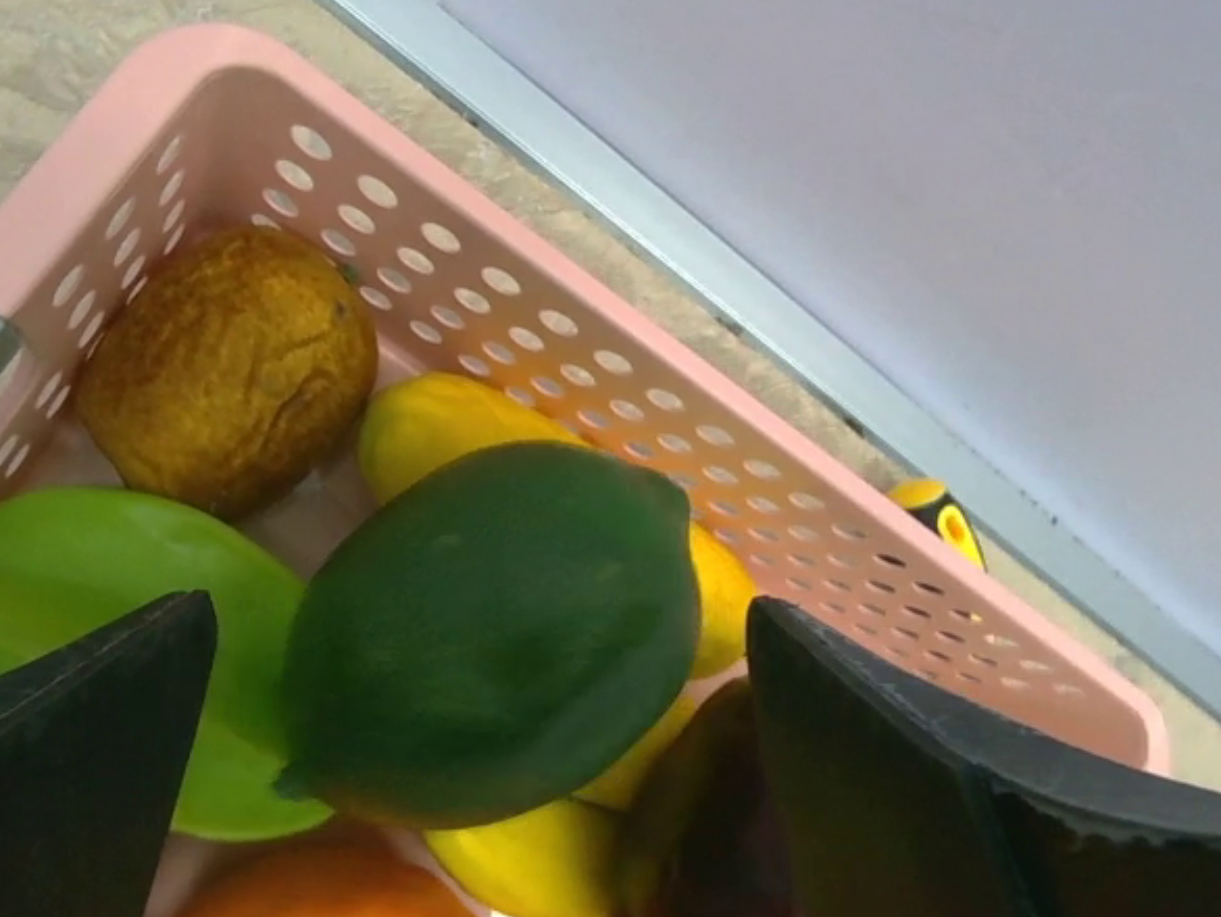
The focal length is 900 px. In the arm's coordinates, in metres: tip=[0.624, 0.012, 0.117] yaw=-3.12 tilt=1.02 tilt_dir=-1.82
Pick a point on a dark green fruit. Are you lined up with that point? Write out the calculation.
Dark green fruit: at (503, 586)
Where the gripper would land, going straight down: (476, 615)
Offset right in the picture ~ 0.004 m
Offset up in the picture ~ 0.005 m
Picture right, in the arm's axes = (cos(yaw), sin(yaw)) = (cos(-3.12), sin(-3.12)) = (-1.000, -0.022)
Picture up, in the arm's axes = (-sin(yaw), cos(yaw)) = (0.022, -1.000)
Move = offset right * picture right + offset up * picture up = 0.004 * (-1.000, -0.022) + 0.005 * (0.022, -1.000) = (-0.004, -0.005) m
Goal = tip + move = (0.624, 0.012) + (-0.004, -0.005) = (0.620, 0.007) m
Distance to move = sqrt((-0.004)**2 + (-0.005)**2) = 0.006 m
Lined up (within 0.02 m)? 0.006 < 0.02, so yes
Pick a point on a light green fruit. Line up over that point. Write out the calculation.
Light green fruit: at (86, 586)
Where the gripper would land, going straight down: (476, 615)
Offset right in the picture ~ -0.060 m
Offset up in the picture ~ 0.004 m
Picture right, in the arm's axes = (cos(yaw), sin(yaw)) = (cos(-3.12), sin(-3.12)) = (-1.000, -0.022)
Picture up, in the arm's axes = (-sin(yaw), cos(yaw)) = (0.022, -1.000)
Move = offset right * picture right + offset up * picture up = -0.060 * (-1.000, -0.022) + 0.004 * (0.022, -1.000) = (0.060, -0.003) m
Goal = tip + move = (0.624, 0.012) + (0.060, -0.003) = (0.684, 0.009) m
Distance to move = sqrt(0.060**2 + (-0.003)**2) = 0.060 m
Lined up before moving (within 0.02 m)? 0.060 >= 0.02, so no
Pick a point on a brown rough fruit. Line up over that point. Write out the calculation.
Brown rough fruit: at (232, 367)
Where the gripper would land, going straight down: (476, 615)
Offset right in the picture ~ -0.036 m
Offset up in the picture ~ 0.049 m
Picture right, in the arm's axes = (cos(yaw), sin(yaw)) = (cos(-3.12), sin(-3.12)) = (-1.000, -0.022)
Picture up, in the arm's axes = (-sin(yaw), cos(yaw)) = (0.022, -1.000)
Move = offset right * picture right + offset up * picture up = -0.036 * (-1.000, -0.022) + 0.049 * (0.022, -1.000) = (0.037, -0.048) m
Goal = tip + move = (0.624, 0.012) + (0.037, -0.048) = (0.661, -0.036) m
Distance to move = sqrt(0.037**2 + (-0.048)**2) = 0.061 m
Lined up before moving (within 0.02 m)? 0.061 >= 0.02, so no
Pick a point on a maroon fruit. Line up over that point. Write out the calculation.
Maroon fruit: at (690, 836)
Where the gripper would land, going straight down: (476, 615)
Offset right in the picture ~ 0.054 m
Offset up in the picture ~ -0.045 m
Picture right, in the arm's axes = (cos(yaw), sin(yaw)) = (cos(-3.12), sin(-3.12)) = (-1.000, -0.022)
Picture up, in the arm's axes = (-sin(yaw), cos(yaw)) = (0.022, -1.000)
Move = offset right * picture right + offset up * picture up = 0.054 * (-1.000, -0.022) + (-0.045) * (0.022, -1.000) = (-0.055, 0.044) m
Goal = tip + move = (0.624, 0.012) + (-0.055, 0.044) = (0.569, 0.056) m
Distance to move = sqrt((-0.055)**2 + 0.044**2) = 0.070 m
Lined up before moving (within 0.02 m)? 0.070 >= 0.02, so no
